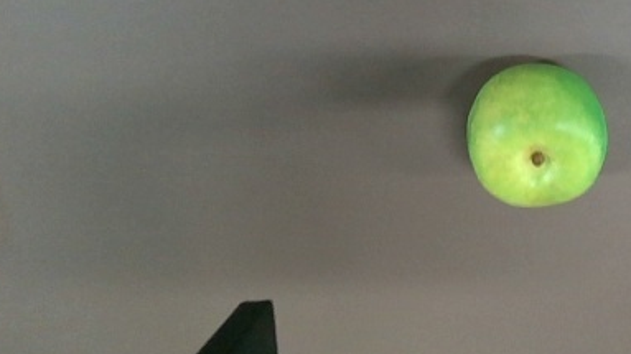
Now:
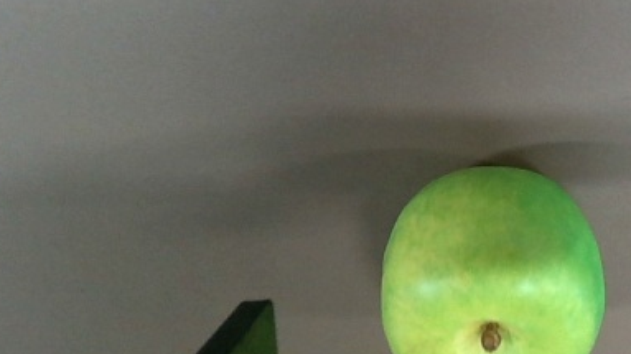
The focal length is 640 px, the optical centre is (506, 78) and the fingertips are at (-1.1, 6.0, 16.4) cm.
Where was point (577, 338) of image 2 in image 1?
[590, 159]
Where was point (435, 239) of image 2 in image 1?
[507, 97]
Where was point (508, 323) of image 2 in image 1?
[549, 148]
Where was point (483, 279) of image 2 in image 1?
[536, 118]
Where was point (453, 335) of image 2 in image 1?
[516, 153]
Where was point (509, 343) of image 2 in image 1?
[549, 162]
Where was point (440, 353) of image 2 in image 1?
[507, 165]
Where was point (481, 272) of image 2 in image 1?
[535, 115]
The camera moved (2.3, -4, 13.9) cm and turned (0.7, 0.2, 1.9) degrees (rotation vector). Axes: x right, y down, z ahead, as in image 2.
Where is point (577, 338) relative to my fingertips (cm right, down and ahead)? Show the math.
Same point in image 1: (590, 159)
Lens distortion: small
With the camera's turn undone = (590, 159) rotated by (-0.7, -0.2, -1.9) degrees = (591, 164)
Shift in y = 164 - 338 = -174 px
Pixels from centre = 164 - 78 = 86 px
Depth = (focal length * move down - pixels from centre * move ahead) / shift = (640 * (-4) - 86 * 13.9) / (-174) = (-2560 - 1195.4) / (-174) = -3755.4 / (-174) = 21.6 cm
Right of the camera = (x - centre x) * depth / focal length = (577 - 506) * 21.6 / 640 = 2.4 cm
Down from the camera = (y - centre y) * depth / focal length = (338 - 78) * 21.6 / 640 = 8.8 cm
From the fingertips = (right, down, depth) - fingertips = (2.4, 8.8, 21.6) - (-1.1, 6.0, 16.4) = (3.5, 2.8, 5.2) cm
Would the fingertips close on that exact spot? no
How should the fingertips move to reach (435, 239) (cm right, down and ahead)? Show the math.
Same point in image 1: (507, 97)
Lens distortion: small
With the camera's turn undone = (507, 97) rotated by (-0.7, -0.2, -1.9) degrees = (506, 105)
Shift in y = 105 - 239 = -134 px
Pixels from centre = 105 - 78 = 27 px
Depth = (focal length * move down - pixels from centre * move ahead) / shift = (640 * (-4) - 27 * 13.9) / (-134) = (-2560 - 375.3) / (-134) = -2935.3 / (-134) = 21.9 cm
Right of the camera = (x - centre x) * depth / focal length = (435 - 506) * 21.9 / 640 = -2.4 cm
Down from the camera = (y - centre y) * depth / focal length = (239 - 78) * 21.9 / 640 = 5.5 cm
From the fingertips = (right, down, depth) - fingertips = (-2.4, 5.5, 21.9) - (-1.1, 6.0, 16.4) = (-1.3, -0.5, 5.5) cm
Would the fingertips close on that exact spot? no
